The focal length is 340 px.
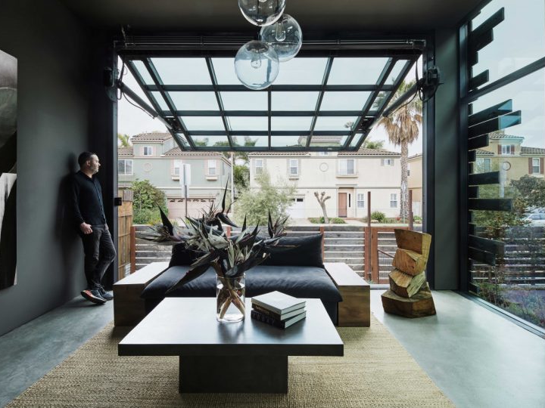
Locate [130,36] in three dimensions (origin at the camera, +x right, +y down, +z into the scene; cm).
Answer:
(-152, -179, 359)

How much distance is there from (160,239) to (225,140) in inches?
134

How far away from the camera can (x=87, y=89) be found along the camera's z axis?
3.73m

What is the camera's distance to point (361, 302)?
274 cm

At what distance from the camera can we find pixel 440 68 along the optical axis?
3.88 metres

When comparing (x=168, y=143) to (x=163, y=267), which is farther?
(x=168, y=143)

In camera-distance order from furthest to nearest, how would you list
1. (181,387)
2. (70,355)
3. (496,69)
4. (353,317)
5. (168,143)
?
1. (168,143)
2. (496,69)
3. (353,317)
4. (70,355)
5. (181,387)

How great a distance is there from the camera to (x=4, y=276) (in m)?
2.49

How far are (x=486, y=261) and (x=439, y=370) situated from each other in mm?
1852

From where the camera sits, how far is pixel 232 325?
173 cm

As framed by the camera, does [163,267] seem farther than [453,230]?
No

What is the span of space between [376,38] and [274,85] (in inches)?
48.0

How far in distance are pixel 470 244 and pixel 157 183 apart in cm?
873

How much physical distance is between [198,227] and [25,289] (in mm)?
2084

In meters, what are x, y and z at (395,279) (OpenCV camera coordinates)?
(1.12, 0.70, 3.12)

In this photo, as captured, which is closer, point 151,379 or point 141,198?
point 151,379

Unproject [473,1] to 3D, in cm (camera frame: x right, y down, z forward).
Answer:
(197, -199, 337)

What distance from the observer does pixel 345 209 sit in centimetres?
1278

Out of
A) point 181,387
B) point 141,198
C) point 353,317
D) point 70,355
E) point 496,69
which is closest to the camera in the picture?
point 181,387

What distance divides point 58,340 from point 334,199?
10.00 metres

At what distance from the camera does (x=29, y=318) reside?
2.81m

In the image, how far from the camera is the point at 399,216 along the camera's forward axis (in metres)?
11.7

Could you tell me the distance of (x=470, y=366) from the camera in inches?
82.7
